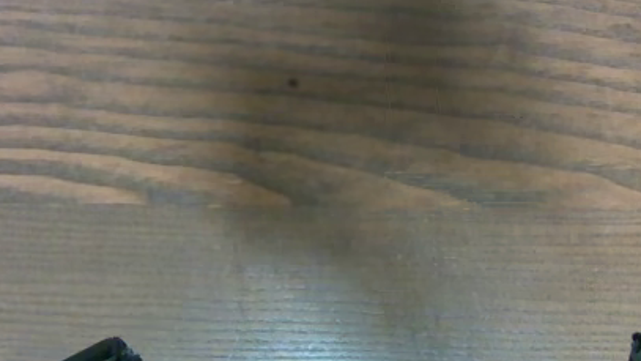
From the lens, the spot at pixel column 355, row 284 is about 21.1 centimeters away.
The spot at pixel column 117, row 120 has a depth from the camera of 22.8 centimeters.
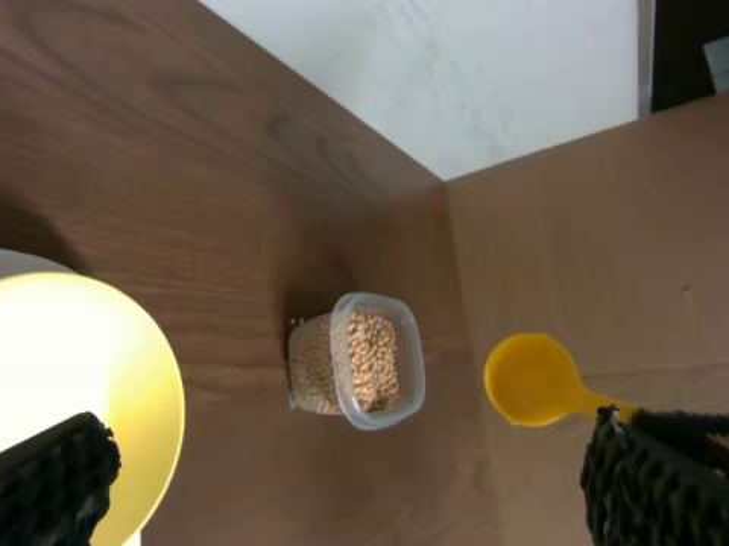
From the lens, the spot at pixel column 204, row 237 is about 39.3 centimeters away.
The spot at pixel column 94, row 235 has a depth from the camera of 30.8 centimeters.
